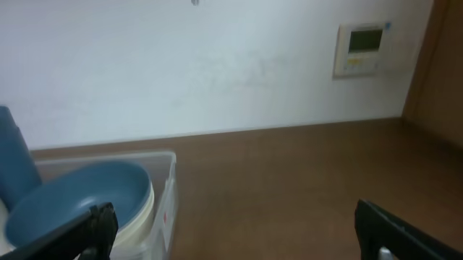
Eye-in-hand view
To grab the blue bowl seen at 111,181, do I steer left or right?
Left.
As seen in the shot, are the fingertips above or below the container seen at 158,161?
Below.
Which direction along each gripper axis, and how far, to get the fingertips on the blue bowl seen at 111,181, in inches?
Left: 7.7 inches, then down: 6.5 inches, then forward: 9.4 inches.
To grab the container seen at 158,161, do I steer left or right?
Left.
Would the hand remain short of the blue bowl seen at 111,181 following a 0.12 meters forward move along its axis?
Yep.
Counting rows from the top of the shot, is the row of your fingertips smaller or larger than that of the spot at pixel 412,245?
Smaller.
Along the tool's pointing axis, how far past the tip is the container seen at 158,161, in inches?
10.0 inches.
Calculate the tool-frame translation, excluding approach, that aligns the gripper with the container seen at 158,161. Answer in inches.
Left: 4.7 inches, then down: 5.3 inches.
